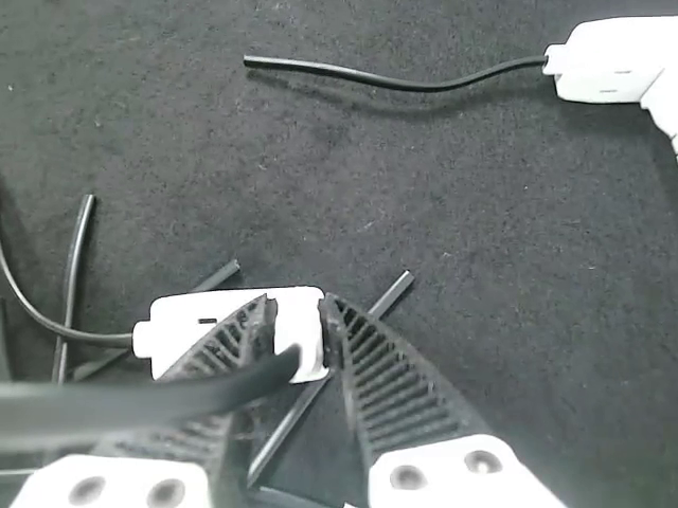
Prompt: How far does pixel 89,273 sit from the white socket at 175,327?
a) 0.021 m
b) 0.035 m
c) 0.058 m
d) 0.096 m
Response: c)

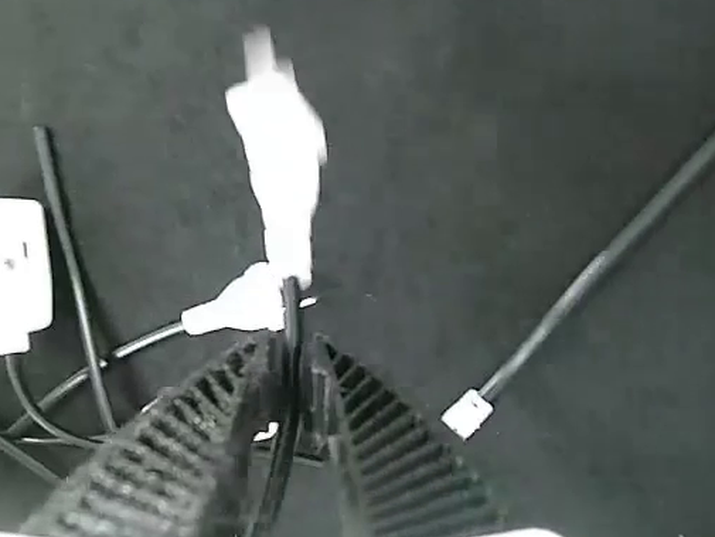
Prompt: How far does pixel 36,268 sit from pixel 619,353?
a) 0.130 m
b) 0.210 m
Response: b)

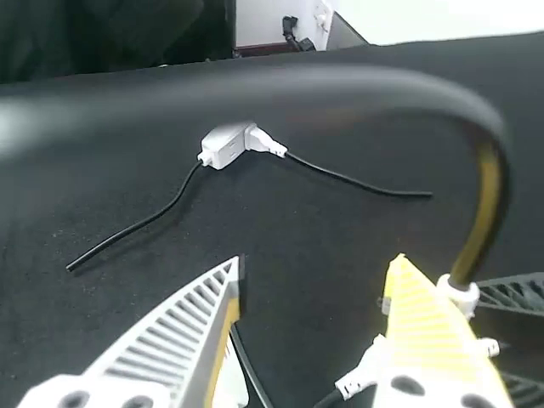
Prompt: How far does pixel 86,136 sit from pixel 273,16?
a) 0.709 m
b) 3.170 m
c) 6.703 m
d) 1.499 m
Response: d)

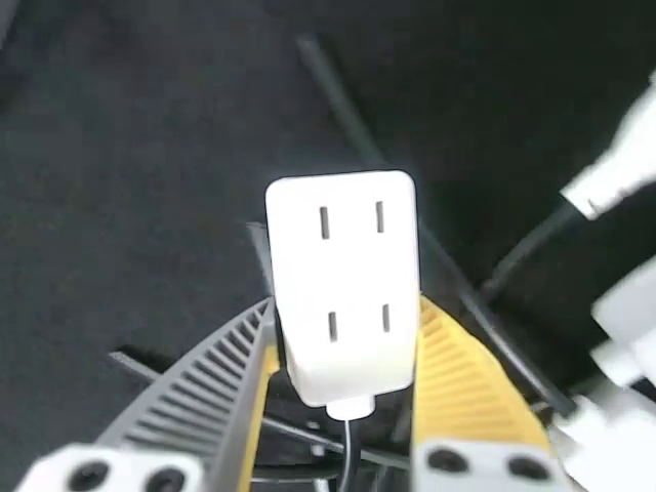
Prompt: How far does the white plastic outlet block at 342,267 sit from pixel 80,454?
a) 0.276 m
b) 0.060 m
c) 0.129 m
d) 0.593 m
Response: b)

